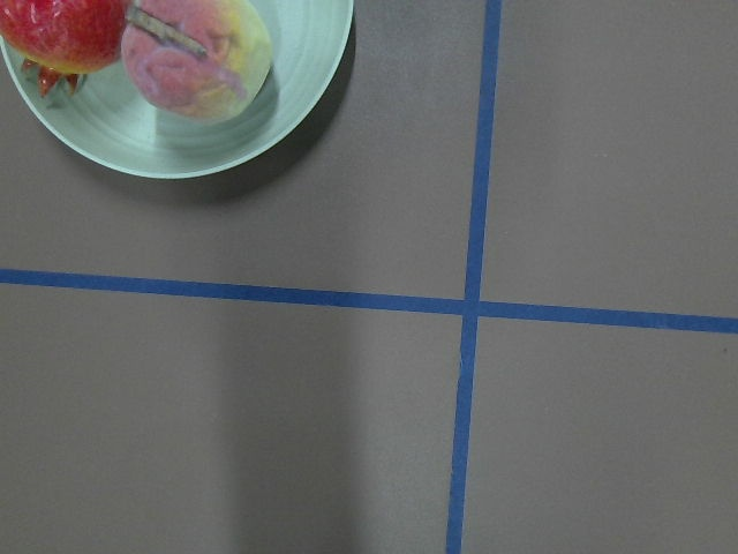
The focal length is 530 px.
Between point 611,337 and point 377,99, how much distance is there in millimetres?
220

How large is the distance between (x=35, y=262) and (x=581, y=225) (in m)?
0.374

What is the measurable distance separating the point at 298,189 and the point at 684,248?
256 millimetres

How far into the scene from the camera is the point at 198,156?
1.130 ft

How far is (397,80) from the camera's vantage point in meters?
0.352

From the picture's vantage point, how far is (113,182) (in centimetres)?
36.5

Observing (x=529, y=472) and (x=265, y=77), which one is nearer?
(x=265, y=77)

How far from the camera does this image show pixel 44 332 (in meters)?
0.372

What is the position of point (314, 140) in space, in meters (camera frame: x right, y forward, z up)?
(-0.037, 0.356, 0.090)

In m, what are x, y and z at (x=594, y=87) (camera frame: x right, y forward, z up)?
(0.146, 0.344, 0.122)

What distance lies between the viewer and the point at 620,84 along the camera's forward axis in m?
0.343

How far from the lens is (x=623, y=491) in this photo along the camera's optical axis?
35.2 cm

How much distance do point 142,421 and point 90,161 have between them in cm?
18.4

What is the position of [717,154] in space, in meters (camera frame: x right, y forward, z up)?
(0.224, 0.341, 0.078)

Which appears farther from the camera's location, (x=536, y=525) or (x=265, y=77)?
(x=536, y=525)

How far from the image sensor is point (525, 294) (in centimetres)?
35.1

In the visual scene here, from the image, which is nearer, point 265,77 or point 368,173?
point 265,77

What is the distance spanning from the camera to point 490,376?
355 millimetres

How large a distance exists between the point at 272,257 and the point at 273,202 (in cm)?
3.7

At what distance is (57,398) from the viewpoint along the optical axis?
0.373m

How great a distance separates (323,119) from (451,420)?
0.719 ft
